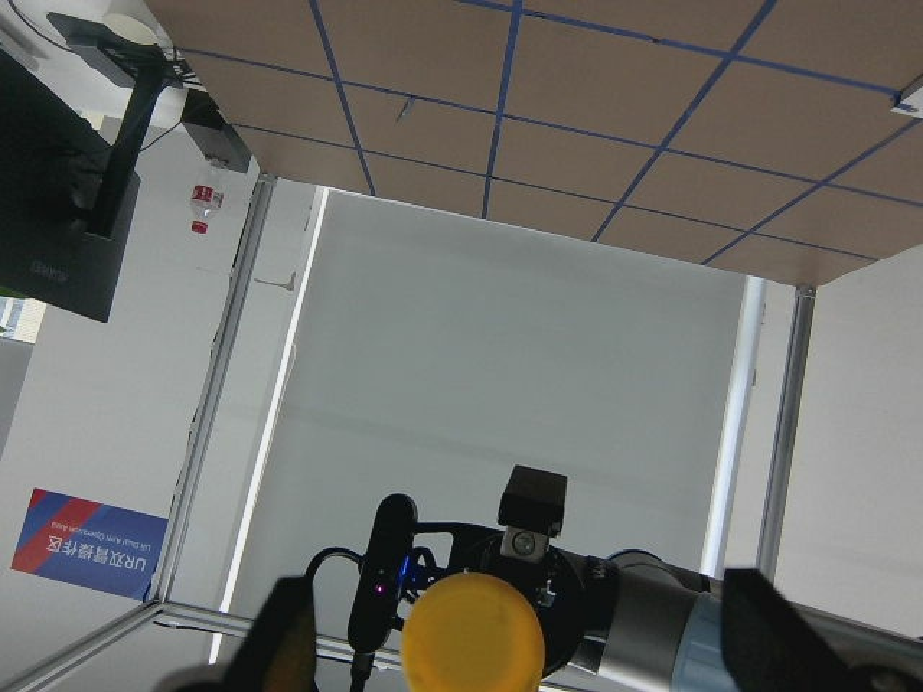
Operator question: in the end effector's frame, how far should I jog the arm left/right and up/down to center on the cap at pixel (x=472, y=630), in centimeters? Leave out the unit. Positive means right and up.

(-1.0, -2.7)

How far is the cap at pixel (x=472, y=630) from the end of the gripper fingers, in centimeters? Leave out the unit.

4.3

